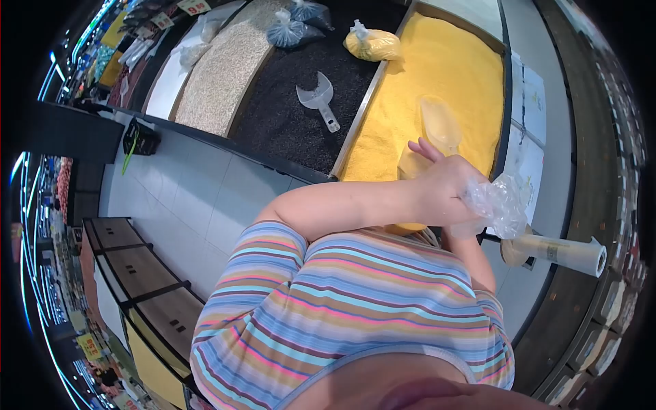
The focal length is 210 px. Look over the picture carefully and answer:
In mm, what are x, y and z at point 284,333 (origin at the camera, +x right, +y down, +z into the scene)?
(-39, 101, 151)

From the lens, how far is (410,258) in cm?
24.5

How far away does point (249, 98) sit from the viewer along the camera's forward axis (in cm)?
56.0

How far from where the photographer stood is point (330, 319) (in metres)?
0.166

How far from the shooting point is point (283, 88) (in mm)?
552

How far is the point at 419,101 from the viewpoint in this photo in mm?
482

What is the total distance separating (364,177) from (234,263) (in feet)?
1.271

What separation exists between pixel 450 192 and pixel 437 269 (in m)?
0.111

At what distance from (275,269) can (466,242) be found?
11.22 inches

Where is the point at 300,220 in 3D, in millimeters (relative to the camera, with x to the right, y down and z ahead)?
(-41, 11, 273)

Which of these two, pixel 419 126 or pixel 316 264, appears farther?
pixel 419 126

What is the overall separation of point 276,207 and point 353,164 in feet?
0.952

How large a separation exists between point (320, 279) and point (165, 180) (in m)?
2.259

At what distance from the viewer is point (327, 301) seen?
18.1cm

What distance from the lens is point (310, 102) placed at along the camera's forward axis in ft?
1.638

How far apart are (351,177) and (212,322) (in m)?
0.461

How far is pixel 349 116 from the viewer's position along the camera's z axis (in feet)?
1.720

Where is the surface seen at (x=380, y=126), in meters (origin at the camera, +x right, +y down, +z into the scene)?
(0.125, -0.220, 0.498)

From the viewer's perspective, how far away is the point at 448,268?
9.42 inches
